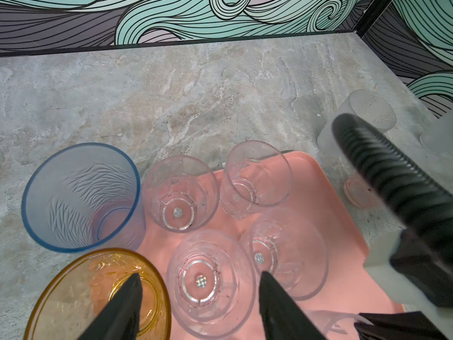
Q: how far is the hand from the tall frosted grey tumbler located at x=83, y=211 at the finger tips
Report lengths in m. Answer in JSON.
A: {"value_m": 0.190}
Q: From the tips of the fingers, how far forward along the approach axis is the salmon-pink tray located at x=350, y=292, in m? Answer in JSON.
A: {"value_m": 0.114}
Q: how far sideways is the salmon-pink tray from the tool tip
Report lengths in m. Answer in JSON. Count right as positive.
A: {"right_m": 0.210}
